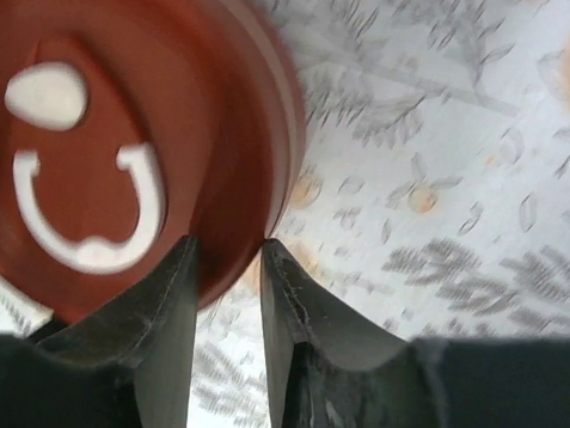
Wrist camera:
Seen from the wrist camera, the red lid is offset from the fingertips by 1.2 in left.
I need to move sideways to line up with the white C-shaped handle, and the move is 1.6 in left.
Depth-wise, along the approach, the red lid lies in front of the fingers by 0.8 in.
